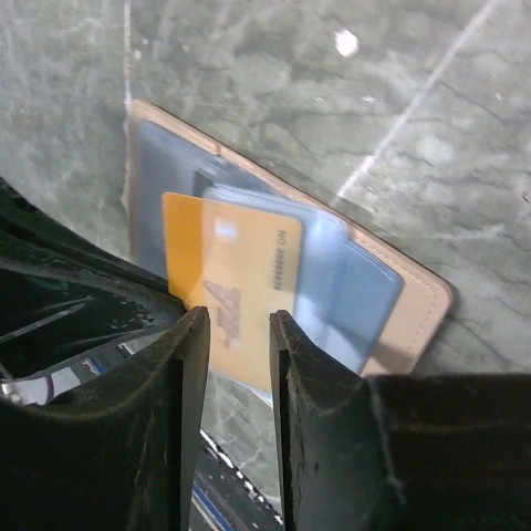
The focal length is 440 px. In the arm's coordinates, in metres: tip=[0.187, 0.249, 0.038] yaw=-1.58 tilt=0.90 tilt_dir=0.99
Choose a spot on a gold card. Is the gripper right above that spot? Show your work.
Gold card: at (249, 253)
Spot straight below the gripper: (282, 294)
Offset right in the image: about -0.014 m
Offset up in the image: about 0.013 m
Image right, in the arm's axes = (cos(yaw), sin(yaw)) = (cos(-1.58), sin(-1.58)) = (-0.009, -1.000)
Image up, in the arm's axes = (-sin(yaw), cos(yaw)) = (1.000, -0.009)
Move = offset right * image right + offset up * image up = -0.014 * (-0.009, -1.000) + 0.013 * (1.000, -0.009) = (0.013, 0.014) m
New position = tip + move = (0.187, 0.249) + (0.013, 0.014) = (0.200, 0.263) m
Distance to move = sqrt(0.013^2 + 0.014^2) = 0.019 m
Lined up (within 0.02 m)? 0.019 < 0.02, so yes
